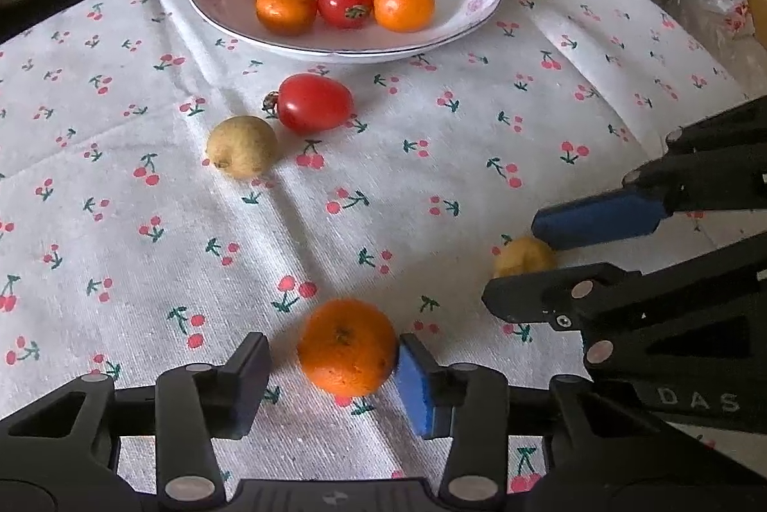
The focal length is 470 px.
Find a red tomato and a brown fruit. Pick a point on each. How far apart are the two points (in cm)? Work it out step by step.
Red tomato: at (314, 102), depth ≈ 20.6 cm
Brown fruit: at (243, 145), depth ≈ 19.3 cm
Gap across the image ≈ 3.7 cm
Depth gap = 20.6 - 19.3 = 1.3 cm
Distance = √(gap across the image² + depth gap²) = √(3.7² + 1.3²) = 3.9 cm
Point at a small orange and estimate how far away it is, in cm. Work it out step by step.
Pixel: (346, 345)
Edges: (306, 322), (390, 374)
Span in the image = √((390 - 306)² + (374 - 322)²) = 99 px
Actual span ≈ 3.2 cm
Depth = focal length × actual span / span in the image = 470 × 3.2 / 99 = 15.2 cm
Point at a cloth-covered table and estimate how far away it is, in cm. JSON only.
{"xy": [14, 187], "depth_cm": 21.1}
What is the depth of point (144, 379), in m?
0.17
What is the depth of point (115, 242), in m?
0.20
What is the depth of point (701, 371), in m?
0.07
